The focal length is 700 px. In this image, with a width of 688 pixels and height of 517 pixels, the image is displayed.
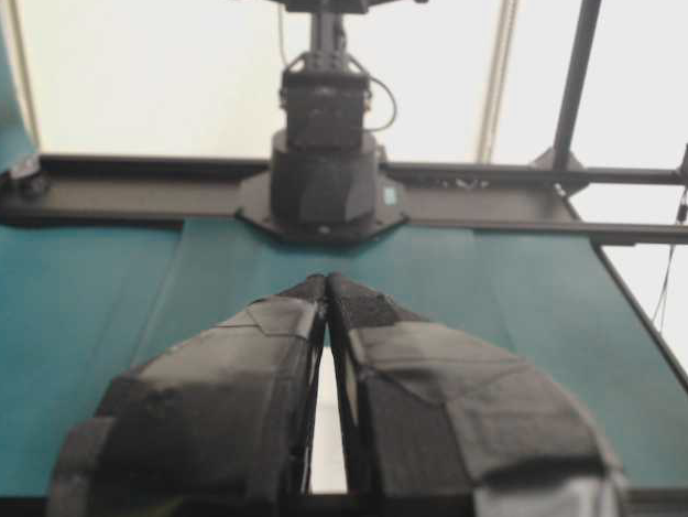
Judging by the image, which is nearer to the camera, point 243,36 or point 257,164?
point 257,164

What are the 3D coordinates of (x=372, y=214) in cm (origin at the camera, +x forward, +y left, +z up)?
(77.7, -3.2, 4.9)

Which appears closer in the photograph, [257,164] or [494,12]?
[257,164]

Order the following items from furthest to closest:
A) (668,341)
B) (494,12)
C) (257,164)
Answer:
1. (494,12)
2. (257,164)
3. (668,341)

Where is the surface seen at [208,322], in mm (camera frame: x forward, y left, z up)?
(613, 119, -56)

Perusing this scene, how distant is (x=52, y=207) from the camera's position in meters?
0.794

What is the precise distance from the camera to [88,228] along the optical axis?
76.9 cm

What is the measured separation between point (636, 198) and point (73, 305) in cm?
72.2

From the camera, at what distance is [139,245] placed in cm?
73.9

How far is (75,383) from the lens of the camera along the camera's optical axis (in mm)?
543

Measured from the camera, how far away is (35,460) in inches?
18.62

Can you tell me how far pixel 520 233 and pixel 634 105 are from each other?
79.7 centimetres

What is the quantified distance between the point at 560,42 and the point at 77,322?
3.597 ft

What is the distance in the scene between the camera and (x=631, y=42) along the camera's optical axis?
136.8 cm

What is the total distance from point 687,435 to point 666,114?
1.086 metres

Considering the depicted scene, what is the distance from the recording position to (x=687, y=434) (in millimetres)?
524

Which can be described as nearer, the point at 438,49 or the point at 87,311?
the point at 87,311

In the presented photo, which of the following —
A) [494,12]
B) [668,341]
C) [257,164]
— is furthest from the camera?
[494,12]

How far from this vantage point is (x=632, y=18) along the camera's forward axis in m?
1.349

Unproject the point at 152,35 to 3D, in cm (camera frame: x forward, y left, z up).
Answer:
(134.9, 37.2, 43.2)

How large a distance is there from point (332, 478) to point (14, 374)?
10.80 inches

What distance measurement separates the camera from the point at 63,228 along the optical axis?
767mm

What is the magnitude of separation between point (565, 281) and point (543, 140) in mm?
782
